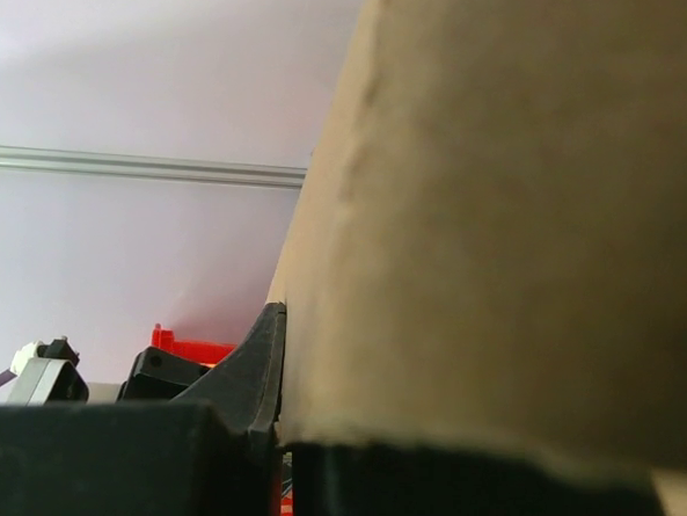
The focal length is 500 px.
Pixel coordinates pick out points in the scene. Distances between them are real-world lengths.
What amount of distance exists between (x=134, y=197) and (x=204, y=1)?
46.1 cm

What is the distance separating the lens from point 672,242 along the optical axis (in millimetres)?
57

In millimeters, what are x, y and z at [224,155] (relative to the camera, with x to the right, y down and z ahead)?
(-199, -169, 806)

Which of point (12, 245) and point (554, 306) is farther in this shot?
point (12, 245)

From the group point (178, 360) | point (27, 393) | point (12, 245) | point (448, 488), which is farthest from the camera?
point (12, 245)

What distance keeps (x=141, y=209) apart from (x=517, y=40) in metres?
0.857

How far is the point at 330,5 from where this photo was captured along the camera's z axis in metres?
0.475

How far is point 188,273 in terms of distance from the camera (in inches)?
33.15

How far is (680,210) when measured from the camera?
5.8 cm

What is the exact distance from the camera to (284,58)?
0.552 meters

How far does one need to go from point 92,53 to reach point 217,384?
1.860ft

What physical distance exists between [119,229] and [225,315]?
235mm

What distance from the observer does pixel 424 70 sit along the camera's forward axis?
0.213 ft

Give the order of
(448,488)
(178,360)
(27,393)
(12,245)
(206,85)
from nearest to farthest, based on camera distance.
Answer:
(448,488)
(27,393)
(178,360)
(206,85)
(12,245)

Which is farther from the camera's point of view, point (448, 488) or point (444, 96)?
point (444, 96)

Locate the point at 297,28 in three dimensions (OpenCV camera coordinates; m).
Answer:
(-0.048, -0.235, 0.505)

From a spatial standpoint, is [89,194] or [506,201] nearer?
[506,201]

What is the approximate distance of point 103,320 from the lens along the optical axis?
0.786 meters

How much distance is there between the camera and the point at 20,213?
76.7 centimetres

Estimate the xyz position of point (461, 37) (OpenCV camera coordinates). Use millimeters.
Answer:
(15, -28, 65)

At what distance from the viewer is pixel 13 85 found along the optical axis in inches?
22.42

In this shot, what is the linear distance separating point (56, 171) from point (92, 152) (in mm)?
89

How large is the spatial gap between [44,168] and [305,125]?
17.98 inches
